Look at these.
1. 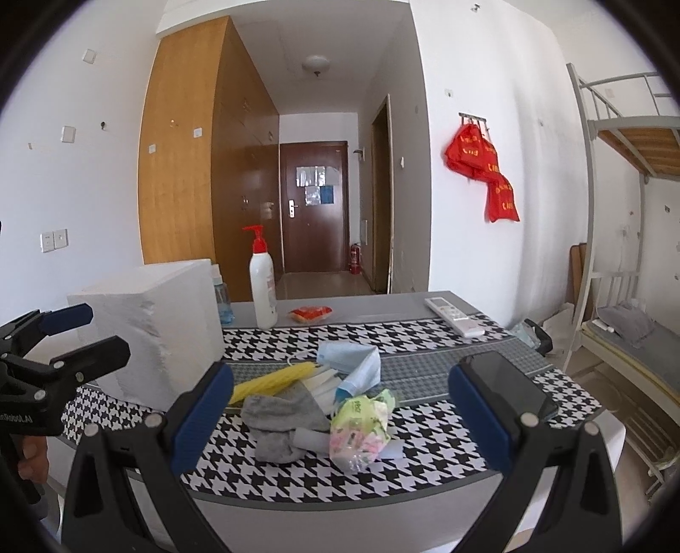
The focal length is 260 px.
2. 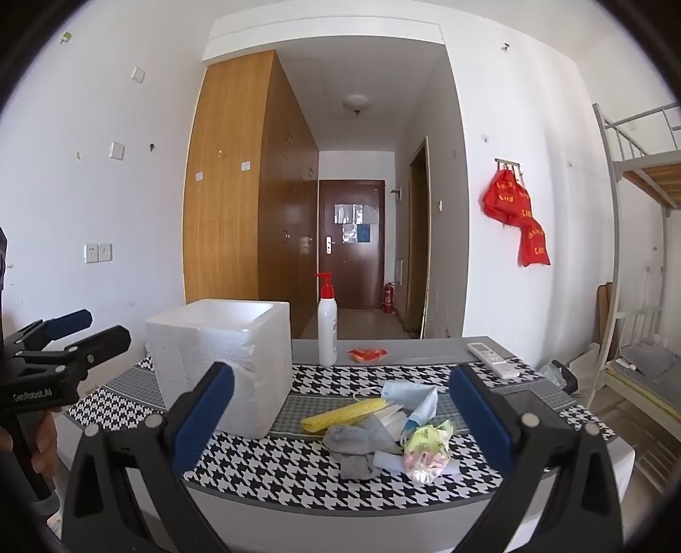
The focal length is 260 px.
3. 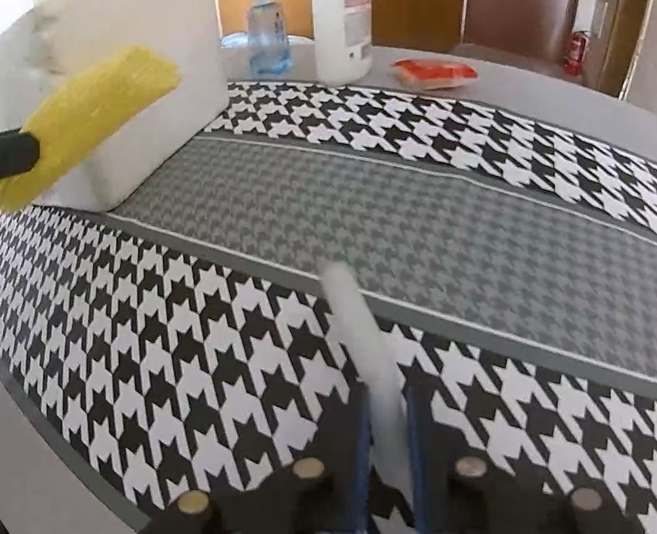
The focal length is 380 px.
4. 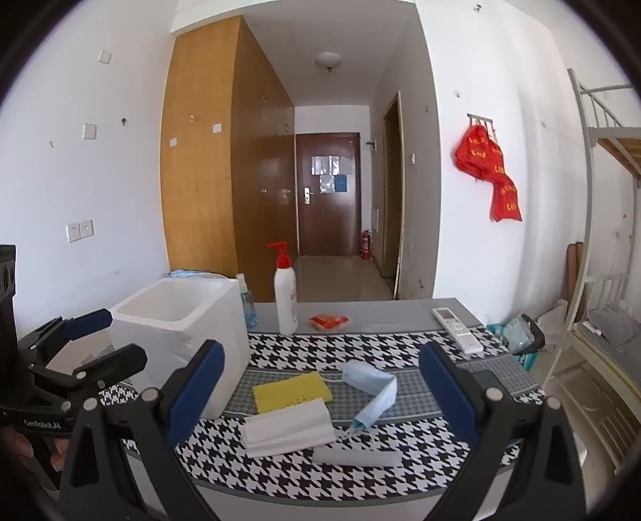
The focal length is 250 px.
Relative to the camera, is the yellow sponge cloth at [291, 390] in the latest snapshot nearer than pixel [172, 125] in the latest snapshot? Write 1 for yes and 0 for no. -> 1
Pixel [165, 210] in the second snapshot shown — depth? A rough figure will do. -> 1.31 meters
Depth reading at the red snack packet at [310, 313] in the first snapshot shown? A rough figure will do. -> 0.51 meters
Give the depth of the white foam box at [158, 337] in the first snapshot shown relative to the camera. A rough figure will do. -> 0.22 meters
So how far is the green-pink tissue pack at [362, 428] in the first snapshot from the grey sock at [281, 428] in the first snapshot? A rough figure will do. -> 0.09 meters
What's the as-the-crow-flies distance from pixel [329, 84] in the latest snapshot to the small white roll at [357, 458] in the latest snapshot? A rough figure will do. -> 3.51 meters
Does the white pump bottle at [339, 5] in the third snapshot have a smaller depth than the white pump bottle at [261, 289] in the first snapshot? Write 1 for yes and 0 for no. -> 1
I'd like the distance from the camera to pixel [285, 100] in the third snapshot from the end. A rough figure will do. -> 1.75 meters
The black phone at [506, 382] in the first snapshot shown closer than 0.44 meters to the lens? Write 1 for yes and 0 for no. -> 1
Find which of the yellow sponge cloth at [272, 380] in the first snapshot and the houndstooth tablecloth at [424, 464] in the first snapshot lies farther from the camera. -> the yellow sponge cloth
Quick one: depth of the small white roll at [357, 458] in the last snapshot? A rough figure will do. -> 0.22 meters
